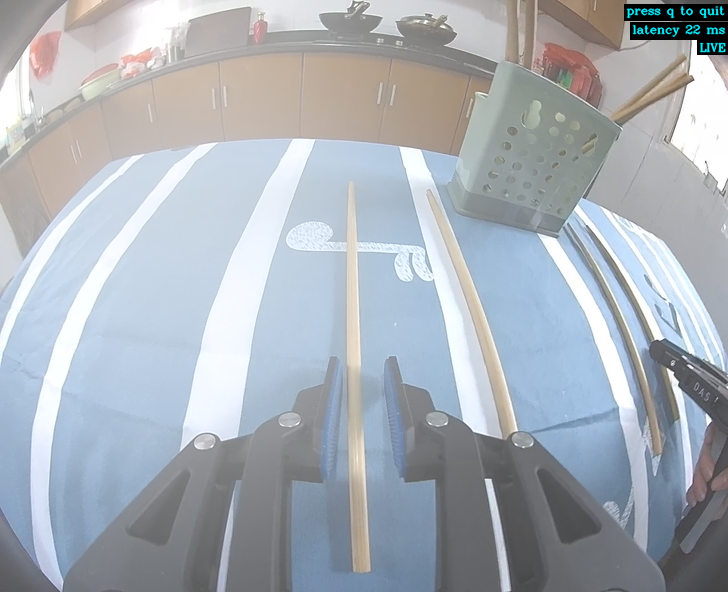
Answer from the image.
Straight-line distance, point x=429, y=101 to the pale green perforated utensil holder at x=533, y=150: 1188 millimeters.
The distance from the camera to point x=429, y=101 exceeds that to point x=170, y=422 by 954 millimeters.
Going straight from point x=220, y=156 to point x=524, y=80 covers 308 millimeters.
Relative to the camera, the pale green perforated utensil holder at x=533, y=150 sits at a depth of 175 millimeters.
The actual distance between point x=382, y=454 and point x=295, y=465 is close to 57 millimeters.
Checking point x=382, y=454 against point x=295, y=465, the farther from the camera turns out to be point x=382, y=454.
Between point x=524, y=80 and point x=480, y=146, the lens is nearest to point x=524, y=80.
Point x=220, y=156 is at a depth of 264 millimeters.
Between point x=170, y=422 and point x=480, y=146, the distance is 272 millimeters.
